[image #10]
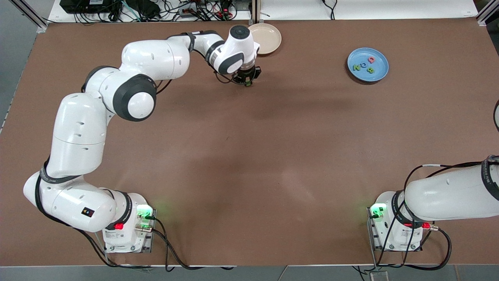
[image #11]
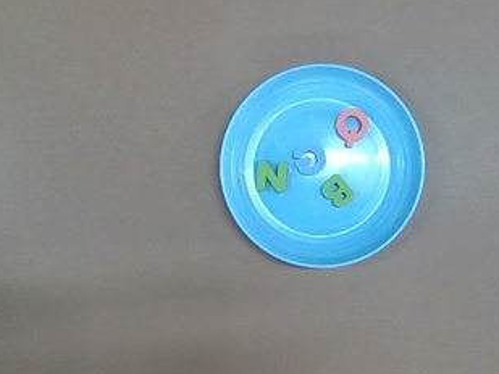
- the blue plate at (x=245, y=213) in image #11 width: 200 millimeters
